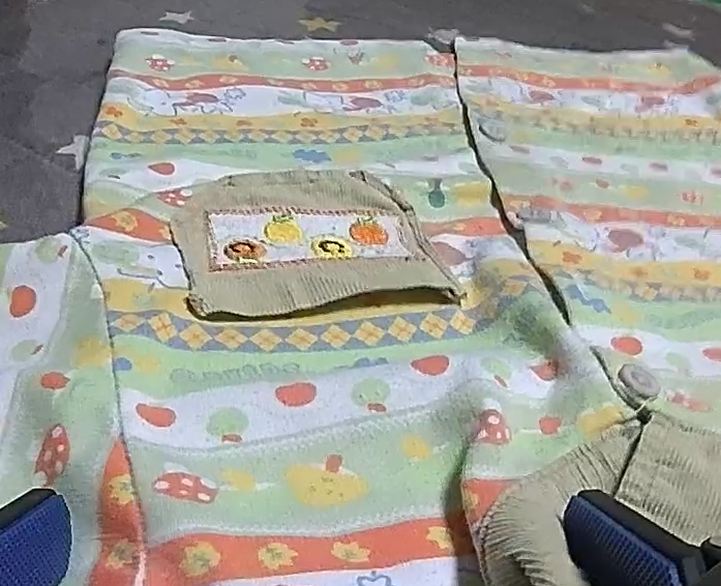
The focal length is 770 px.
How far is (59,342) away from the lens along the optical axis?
0.560ft

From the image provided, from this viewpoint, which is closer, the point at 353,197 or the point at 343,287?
the point at 343,287

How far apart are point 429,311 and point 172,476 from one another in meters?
0.079

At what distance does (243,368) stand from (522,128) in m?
0.177

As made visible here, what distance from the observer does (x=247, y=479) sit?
14.8 cm

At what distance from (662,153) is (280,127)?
156 millimetres

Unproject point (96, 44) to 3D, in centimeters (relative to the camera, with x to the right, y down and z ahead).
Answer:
(-13.2, -12.7, 35.9)

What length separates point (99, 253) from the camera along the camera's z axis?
0.200 metres

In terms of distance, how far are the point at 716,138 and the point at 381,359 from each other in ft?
0.738

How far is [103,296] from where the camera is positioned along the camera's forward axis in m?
0.185

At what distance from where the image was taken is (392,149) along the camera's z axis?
277 millimetres

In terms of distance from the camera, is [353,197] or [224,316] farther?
[353,197]

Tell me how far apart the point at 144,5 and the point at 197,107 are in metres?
0.168

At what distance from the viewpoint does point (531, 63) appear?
359 millimetres

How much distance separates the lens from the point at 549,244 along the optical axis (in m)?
0.229

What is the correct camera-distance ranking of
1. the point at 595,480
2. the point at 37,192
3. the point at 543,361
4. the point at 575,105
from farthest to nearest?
the point at 575,105
the point at 37,192
the point at 543,361
the point at 595,480

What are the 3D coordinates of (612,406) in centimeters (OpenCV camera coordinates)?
(5.8, 2.5, 16.7)

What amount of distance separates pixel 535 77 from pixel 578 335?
20.0cm

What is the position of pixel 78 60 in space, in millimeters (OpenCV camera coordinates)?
(-135, -113, 342)

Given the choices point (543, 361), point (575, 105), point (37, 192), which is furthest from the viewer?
point (575, 105)

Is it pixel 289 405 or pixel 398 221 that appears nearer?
pixel 289 405

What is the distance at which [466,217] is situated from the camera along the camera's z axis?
242mm

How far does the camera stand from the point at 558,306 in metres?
0.194
